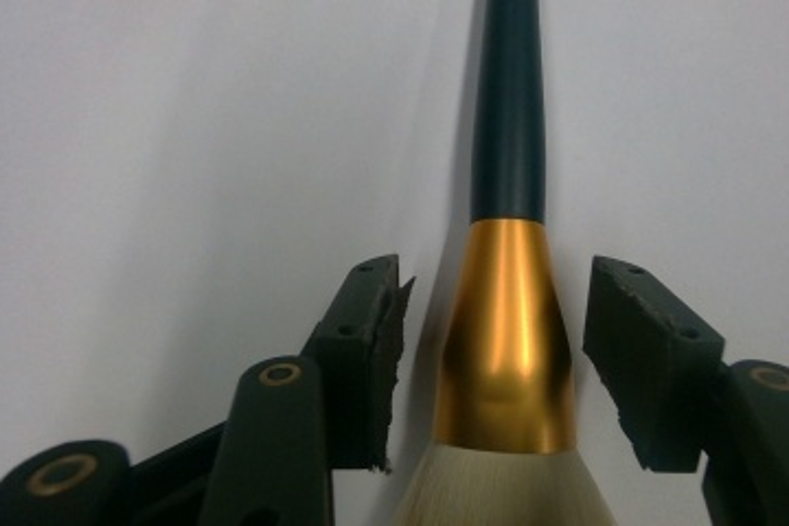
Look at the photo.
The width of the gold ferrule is 0.9 inches.
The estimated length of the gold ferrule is 1.8 inches.
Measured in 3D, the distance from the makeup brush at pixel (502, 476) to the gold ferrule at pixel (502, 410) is 0.7 inches.
